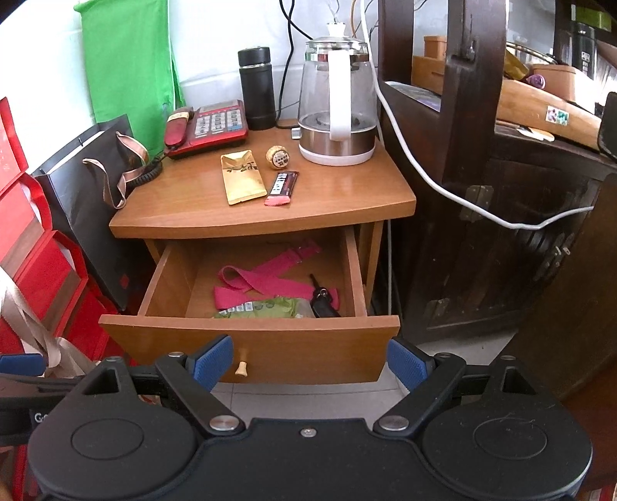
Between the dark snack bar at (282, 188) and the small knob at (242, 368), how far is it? 24.1 cm
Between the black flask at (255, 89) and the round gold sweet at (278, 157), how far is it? 25.2 cm
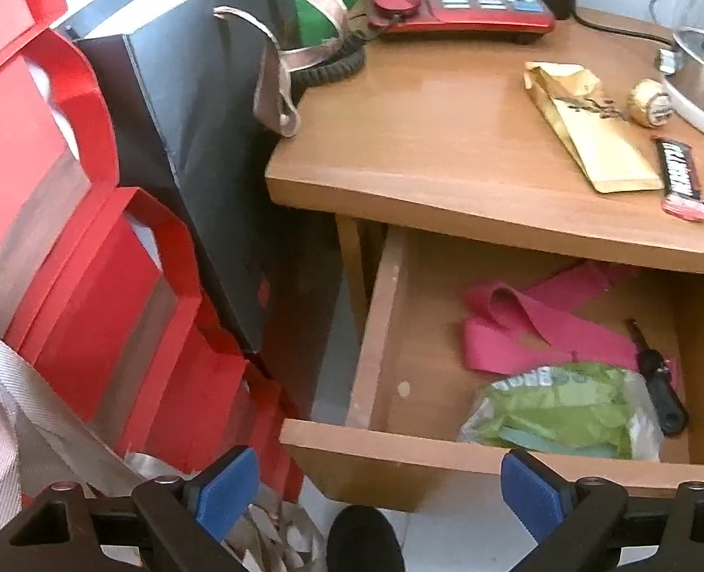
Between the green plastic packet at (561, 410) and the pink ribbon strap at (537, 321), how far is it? 9.3 cm
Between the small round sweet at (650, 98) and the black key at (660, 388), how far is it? 25.1 cm
